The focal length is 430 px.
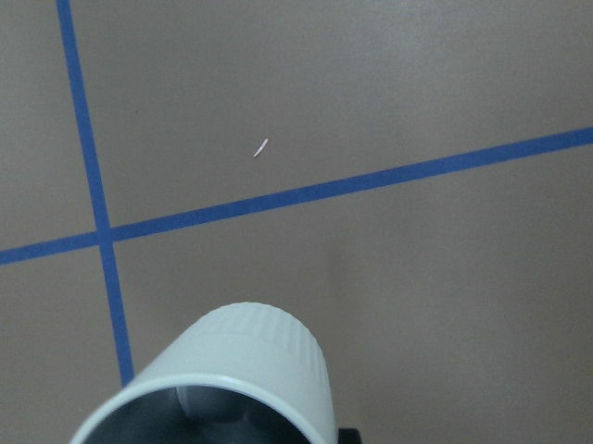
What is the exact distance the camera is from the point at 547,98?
0.256m

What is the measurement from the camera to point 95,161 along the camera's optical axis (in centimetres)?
29.3

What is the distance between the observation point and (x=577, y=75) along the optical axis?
0.254 meters

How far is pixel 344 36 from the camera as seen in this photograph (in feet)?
0.898

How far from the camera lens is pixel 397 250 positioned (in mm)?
265

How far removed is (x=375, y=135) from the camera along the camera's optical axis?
26.9 centimetres

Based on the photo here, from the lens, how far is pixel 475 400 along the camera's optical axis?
0.255 metres

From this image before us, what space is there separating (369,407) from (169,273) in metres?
0.153

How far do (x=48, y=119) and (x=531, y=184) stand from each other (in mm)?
320

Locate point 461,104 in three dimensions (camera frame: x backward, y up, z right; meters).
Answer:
(-0.263, 0.071, 0.101)

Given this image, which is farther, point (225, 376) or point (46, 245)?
point (46, 245)

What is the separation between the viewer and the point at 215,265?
0.279 meters

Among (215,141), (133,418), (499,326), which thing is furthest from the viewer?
(215,141)

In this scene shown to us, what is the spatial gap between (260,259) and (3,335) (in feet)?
0.624

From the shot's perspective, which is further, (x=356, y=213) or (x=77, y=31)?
(x=77, y=31)

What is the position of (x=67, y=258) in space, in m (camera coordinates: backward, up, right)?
(-0.293, -0.026, -0.158)

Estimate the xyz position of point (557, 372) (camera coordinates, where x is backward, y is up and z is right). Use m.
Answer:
(-0.250, -0.089, 0.152)

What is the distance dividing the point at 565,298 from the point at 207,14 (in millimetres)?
287

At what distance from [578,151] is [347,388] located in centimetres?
19.9

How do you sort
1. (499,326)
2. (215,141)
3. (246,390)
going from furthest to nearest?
(215,141)
(499,326)
(246,390)

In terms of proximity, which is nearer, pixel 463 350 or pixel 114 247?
pixel 463 350

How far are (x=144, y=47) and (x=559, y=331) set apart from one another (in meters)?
0.319

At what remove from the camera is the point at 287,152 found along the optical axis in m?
0.276
